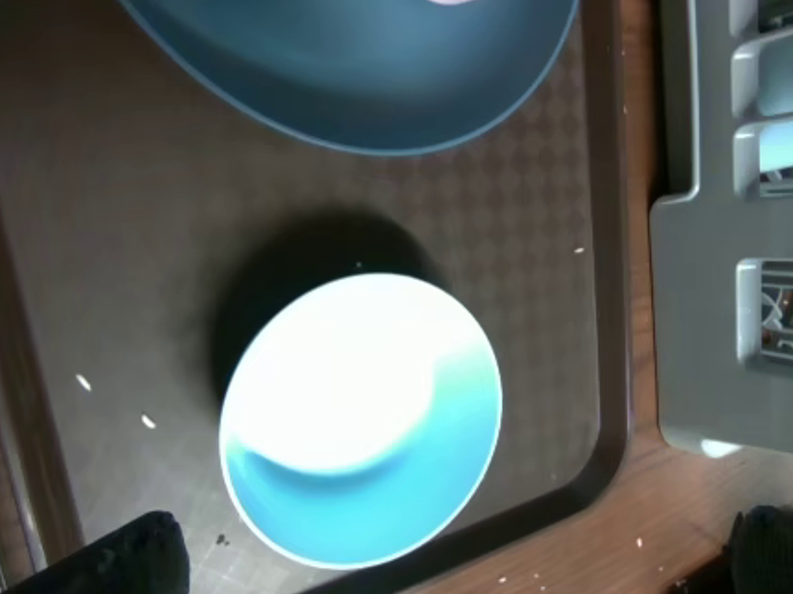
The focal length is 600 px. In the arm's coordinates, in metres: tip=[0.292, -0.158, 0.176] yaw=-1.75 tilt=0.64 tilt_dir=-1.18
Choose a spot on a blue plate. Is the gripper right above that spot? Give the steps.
Blue plate: pixel (359, 431)
Where the gripper would land: (222, 360)
Offset right in the image ≈ 0.061 m
Offset up in the image ≈ -0.040 m
Image right, in the arm's axes = (cos(yaw), sin(yaw)) = (cos(-1.75), sin(-1.75)) = (-0.178, -0.984)
Image up, in the arm's axes = (-sin(yaw), cos(yaw)) = (0.984, -0.178)
Move = offset right × image right + offset up × image up = 0.061 × (-0.178, -0.984) + (-0.040) × (0.984, -0.178) = (-0.050, -0.053) m
Goal = tip + move = (0.292, -0.158) + (-0.050, -0.053) = (0.242, -0.211) m
Length of the move = √((-0.050)² + (-0.053)²) = 0.073 m
Lined up (within 0.02 m)? 0.073 ≥ 0.02, so no
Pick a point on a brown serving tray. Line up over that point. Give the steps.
Brown serving tray: pixel (138, 208)
Where the gripper would land: (222, 360)
Offset right in the image ≈ -0.028 m
Offset up in the image ≈ 0.061 m
Image right, in the arm's axes = (cos(yaw), sin(yaw)) = (cos(-1.75), sin(-1.75)) = (-0.178, -0.984)
Image up, in the arm's axes = (-sin(yaw), cos(yaw)) = (0.984, -0.178)
Move = offset right × image right + offset up × image up = -0.028 × (-0.178, -0.984) + 0.061 × (0.984, -0.178) = (0.065, 0.017) m
Goal = tip + move = (0.292, -0.158) + (0.065, 0.017) = (0.357, -0.141) m
Length of the move = √(0.065² + 0.017²) = 0.067 m
Lined up before moving (within 0.02 m)? 0.067 ≥ 0.02, so no
